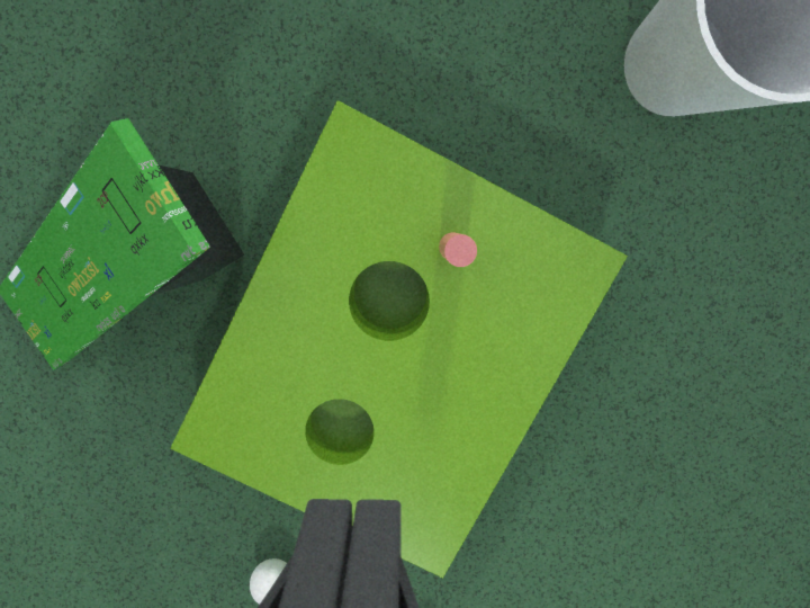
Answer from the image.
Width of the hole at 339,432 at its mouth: 3.7 centimeters
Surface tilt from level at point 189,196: 90 deg
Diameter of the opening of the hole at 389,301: 4.2 centimeters
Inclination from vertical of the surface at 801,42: 7 deg
